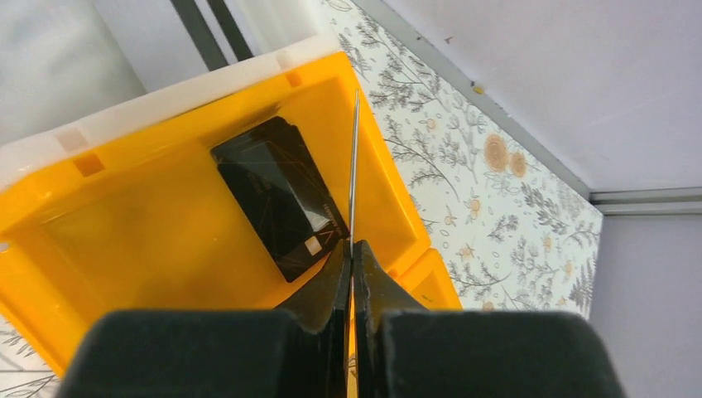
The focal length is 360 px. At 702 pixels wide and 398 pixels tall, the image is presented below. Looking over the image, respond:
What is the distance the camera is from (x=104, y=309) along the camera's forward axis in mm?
181

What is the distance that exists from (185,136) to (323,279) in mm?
86

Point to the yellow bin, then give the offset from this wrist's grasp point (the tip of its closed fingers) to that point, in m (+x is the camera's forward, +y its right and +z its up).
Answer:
(165, 249), offset (0.052, -0.106, -0.008)

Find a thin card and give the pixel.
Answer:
(354,166)

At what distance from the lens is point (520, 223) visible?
15.57 inches

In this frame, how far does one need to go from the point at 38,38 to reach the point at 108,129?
101mm

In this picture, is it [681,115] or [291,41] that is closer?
[291,41]

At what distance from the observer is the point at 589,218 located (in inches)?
19.09

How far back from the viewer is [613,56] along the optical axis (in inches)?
11.47

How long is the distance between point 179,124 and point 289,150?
0.100m

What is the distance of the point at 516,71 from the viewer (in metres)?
0.348

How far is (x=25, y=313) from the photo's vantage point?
14.5cm

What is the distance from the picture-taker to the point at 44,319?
0.145m

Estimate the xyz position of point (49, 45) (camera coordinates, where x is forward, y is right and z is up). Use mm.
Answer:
(178, -154, 79)

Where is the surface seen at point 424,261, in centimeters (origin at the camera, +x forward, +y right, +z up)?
(20.6, 4.0, -3.4)

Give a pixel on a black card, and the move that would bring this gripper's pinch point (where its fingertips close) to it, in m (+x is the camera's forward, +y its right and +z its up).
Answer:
(276, 195), offset (0.080, -0.049, 0.023)

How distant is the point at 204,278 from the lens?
212 millimetres

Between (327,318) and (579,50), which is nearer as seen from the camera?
(327,318)

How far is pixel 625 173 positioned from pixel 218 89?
19.65 inches

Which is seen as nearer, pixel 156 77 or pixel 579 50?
pixel 156 77
